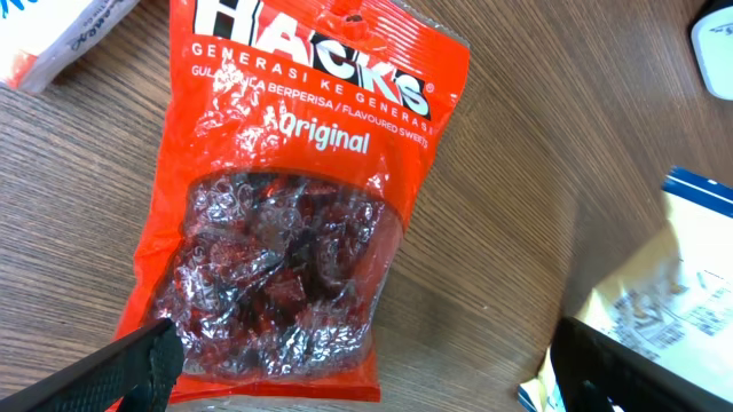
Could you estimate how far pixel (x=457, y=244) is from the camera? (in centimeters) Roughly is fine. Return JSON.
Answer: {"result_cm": 21}
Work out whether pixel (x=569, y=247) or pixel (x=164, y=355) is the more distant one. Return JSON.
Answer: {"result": "pixel (x=569, y=247)"}
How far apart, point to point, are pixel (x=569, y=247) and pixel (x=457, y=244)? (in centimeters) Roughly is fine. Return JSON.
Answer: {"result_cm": 10}
